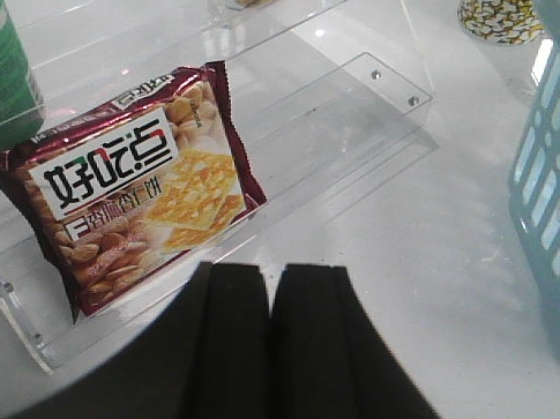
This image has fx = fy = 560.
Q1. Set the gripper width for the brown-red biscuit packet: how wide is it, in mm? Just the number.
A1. 131

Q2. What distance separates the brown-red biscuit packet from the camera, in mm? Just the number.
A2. 329

